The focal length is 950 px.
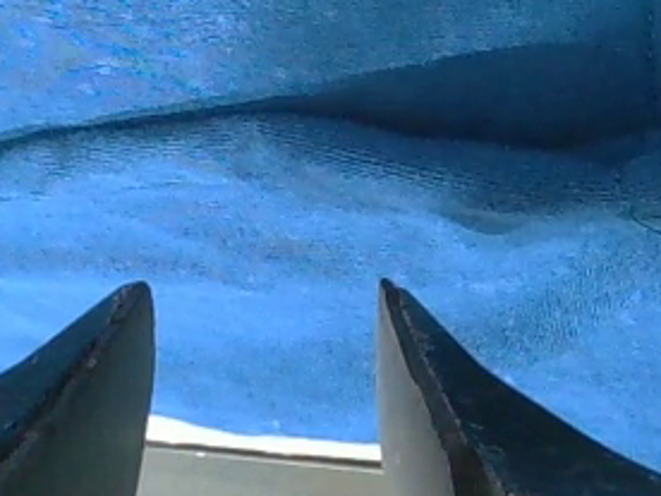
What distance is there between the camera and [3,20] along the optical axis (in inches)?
6.06

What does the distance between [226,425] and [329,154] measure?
0.15 metres

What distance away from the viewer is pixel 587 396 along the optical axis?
0.653 ft

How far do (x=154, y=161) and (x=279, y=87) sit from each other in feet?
0.11

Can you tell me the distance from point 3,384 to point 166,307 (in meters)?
0.13

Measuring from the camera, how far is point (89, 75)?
161 mm

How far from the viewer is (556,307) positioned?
0.579 ft

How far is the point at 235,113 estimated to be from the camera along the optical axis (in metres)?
0.16

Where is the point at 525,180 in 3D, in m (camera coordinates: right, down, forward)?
(0.028, -0.010, 0.138)

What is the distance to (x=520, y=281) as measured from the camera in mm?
177

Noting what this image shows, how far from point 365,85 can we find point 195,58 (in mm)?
28

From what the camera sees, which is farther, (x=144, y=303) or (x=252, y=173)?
(x=252, y=173)

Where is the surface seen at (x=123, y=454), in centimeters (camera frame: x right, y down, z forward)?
(-2.8, 2.7, 12.6)

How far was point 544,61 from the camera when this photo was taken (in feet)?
0.42

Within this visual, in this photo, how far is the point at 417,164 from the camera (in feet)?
0.47

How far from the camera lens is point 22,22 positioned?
15.3cm

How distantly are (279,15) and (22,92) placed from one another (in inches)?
2.46

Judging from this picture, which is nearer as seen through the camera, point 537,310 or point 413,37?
point 413,37

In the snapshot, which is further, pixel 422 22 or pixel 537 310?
pixel 537 310

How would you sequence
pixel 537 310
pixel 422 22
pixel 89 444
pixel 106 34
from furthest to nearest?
pixel 537 310 > pixel 106 34 > pixel 422 22 > pixel 89 444

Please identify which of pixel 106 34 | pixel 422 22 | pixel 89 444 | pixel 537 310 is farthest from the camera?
pixel 537 310

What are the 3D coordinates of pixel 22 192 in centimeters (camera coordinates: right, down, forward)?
(-6.4, -1.2, 19.2)

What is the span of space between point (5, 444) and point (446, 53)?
79 millimetres
